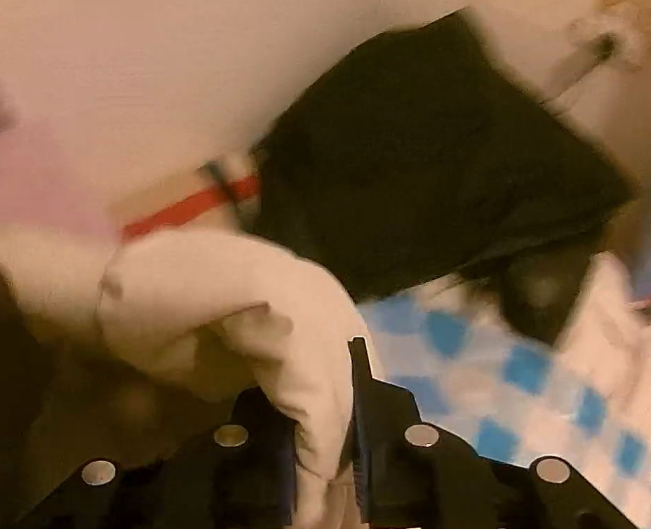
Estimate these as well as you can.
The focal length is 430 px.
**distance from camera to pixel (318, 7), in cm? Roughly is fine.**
42cm

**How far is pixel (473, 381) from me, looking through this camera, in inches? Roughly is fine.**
17in

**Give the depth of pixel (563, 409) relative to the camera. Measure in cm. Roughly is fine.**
42cm

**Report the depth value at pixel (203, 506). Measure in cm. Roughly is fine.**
6cm

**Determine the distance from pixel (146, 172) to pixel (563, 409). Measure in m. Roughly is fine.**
0.50m

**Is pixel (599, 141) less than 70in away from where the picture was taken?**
yes

